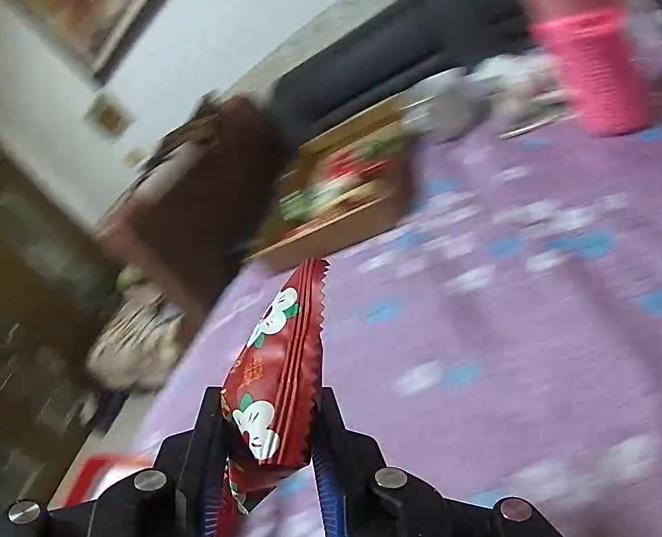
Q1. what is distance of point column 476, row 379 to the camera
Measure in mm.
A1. 243

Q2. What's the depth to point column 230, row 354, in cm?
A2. 43.9

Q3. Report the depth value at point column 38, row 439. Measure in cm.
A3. 228.7

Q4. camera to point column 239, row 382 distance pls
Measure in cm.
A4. 9.1

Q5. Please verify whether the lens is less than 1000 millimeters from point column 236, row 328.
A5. Yes.

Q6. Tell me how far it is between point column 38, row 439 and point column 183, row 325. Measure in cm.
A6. 187.8

